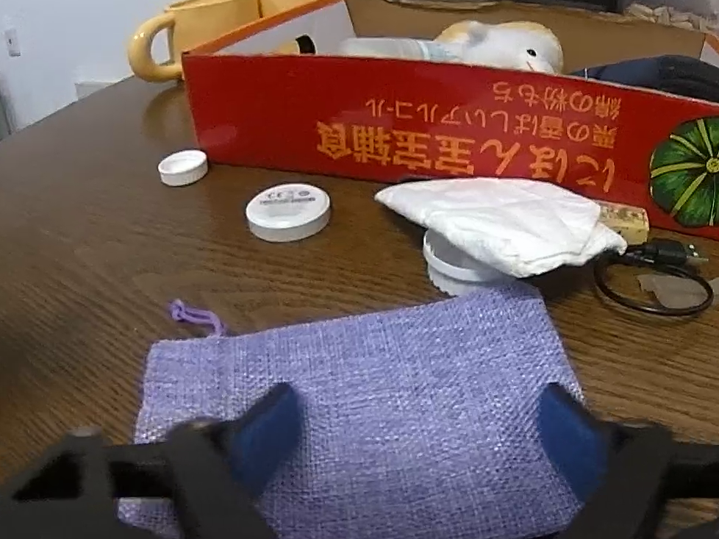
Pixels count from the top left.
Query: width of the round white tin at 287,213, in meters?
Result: 0.039 m
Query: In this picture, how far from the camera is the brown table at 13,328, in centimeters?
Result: 19.2 cm
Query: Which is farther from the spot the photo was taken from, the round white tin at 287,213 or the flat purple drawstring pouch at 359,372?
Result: the round white tin
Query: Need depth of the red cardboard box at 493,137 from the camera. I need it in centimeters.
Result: 25.0 cm
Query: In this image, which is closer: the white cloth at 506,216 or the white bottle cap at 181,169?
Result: the white cloth
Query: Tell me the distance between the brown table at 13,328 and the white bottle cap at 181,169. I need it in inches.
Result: 5.3 in
